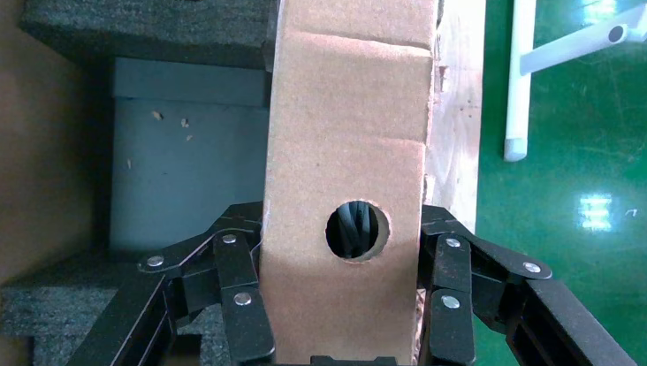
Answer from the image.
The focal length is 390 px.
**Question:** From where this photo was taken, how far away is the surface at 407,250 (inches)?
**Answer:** 4.8 in.

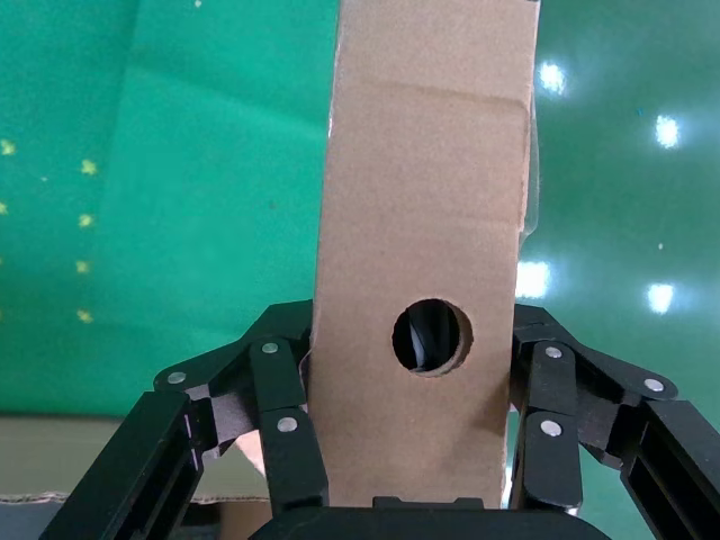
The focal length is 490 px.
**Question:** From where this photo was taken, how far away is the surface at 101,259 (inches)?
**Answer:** 19.9 in.

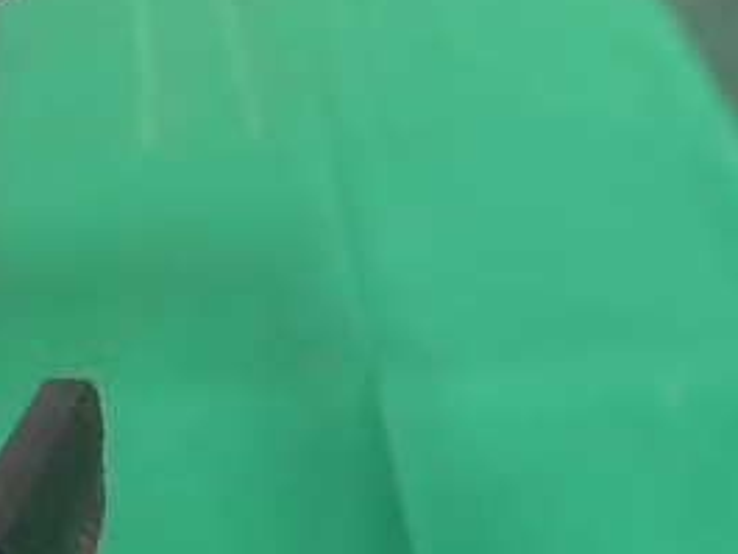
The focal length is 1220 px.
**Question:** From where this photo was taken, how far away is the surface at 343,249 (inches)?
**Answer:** 31.6 in.

